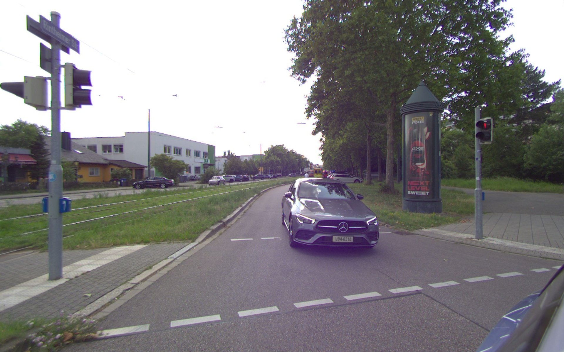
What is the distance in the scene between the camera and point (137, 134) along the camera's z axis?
179 feet

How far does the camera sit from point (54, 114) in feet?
13.3

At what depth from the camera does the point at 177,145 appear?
62.1m

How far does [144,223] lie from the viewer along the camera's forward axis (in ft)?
28.7

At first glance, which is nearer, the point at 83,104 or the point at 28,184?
the point at 83,104

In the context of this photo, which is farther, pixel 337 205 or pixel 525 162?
pixel 525 162

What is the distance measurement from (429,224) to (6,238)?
11.3m

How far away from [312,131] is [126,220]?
20.7 m

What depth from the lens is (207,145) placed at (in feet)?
255

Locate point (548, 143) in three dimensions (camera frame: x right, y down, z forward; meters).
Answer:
(24.79, -2.56, 26.76)

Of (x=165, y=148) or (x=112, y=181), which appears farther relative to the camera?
(x=165, y=148)

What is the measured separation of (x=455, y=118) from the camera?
57.4 feet

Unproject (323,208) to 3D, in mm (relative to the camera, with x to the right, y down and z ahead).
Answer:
(903, 686, 5795)

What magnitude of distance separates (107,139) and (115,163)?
43.1 ft

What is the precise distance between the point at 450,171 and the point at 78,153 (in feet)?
174

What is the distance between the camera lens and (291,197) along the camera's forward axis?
23.0ft

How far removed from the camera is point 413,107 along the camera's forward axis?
11893 mm

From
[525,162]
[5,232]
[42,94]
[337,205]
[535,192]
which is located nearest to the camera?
[42,94]

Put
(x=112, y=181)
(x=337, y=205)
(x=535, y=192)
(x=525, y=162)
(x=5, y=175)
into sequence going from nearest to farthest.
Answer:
(x=337, y=205) < (x=535, y=192) < (x=5, y=175) < (x=525, y=162) < (x=112, y=181)

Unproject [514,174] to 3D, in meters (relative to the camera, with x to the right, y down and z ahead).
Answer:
(25.81, 0.16, 31.86)

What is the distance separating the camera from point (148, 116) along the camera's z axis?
43.9 m

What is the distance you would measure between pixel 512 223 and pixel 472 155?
40.4 m

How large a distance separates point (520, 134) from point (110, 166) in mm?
58590
